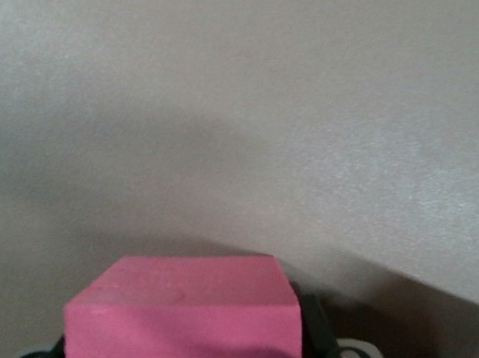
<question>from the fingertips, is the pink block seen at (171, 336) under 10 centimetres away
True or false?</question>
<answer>true</answer>
